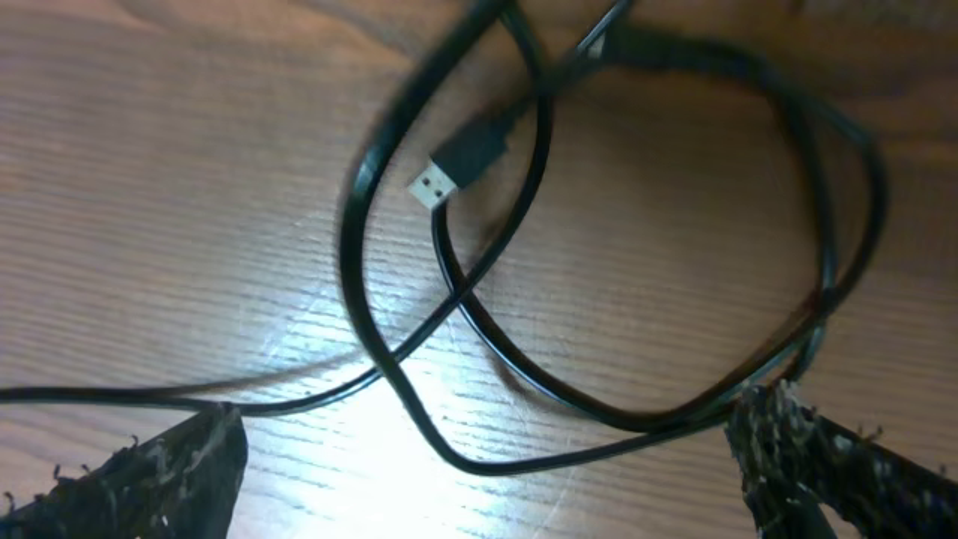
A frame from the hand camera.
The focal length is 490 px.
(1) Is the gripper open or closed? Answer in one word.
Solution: Open
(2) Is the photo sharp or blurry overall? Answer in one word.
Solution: Blurry
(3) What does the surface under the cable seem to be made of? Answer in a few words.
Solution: Brown wood
(4) What does the USB plug near <451, 168> measure across in centimeters?
Solution: About 1.6 cm.
(5) Estimate the actual length of the USB plug near <451, 168>. [centimeters]
Solution: My estimate is 3.9 cm.
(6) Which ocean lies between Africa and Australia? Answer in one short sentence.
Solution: The Indian Ocean lies between Africa and Australia.
